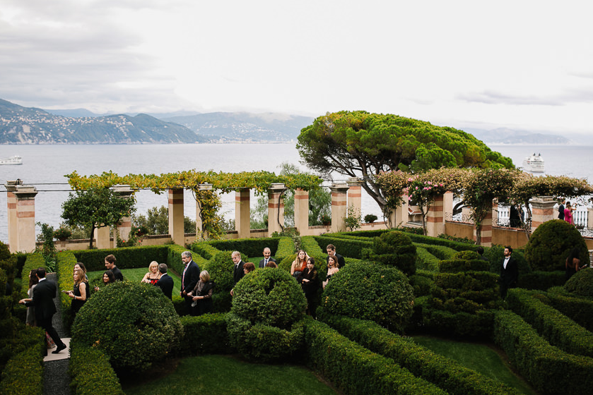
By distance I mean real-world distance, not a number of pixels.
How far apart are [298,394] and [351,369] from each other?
0.92m

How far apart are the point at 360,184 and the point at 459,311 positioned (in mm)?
14478

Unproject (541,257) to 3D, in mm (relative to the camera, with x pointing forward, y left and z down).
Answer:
(13192, -6646, 1637)

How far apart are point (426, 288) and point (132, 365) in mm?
7036

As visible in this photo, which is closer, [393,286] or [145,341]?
[145,341]

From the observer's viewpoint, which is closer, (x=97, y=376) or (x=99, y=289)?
(x=97, y=376)

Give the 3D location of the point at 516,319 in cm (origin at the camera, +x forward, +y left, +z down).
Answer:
(932, -420, 234)

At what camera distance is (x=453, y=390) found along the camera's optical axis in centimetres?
656

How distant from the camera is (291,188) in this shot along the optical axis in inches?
897

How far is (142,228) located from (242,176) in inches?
189

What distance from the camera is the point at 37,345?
7609mm

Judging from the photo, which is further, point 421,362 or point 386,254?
point 386,254

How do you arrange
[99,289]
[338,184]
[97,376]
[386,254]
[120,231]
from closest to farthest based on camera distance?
[97,376] < [99,289] < [386,254] < [120,231] < [338,184]

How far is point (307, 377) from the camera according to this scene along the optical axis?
8219 millimetres

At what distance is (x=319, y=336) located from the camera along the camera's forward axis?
27.1ft

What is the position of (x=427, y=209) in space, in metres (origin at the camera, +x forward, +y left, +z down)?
(22.27, -6.02, 0.53)

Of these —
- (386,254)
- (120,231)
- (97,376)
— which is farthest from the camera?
(120,231)

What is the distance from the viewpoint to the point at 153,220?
31.2 meters

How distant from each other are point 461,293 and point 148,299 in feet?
20.7

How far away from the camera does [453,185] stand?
20.7 meters

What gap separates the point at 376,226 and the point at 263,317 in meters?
18.1

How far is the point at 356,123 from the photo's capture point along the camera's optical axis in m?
30.7

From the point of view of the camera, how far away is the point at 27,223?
55.7 feet
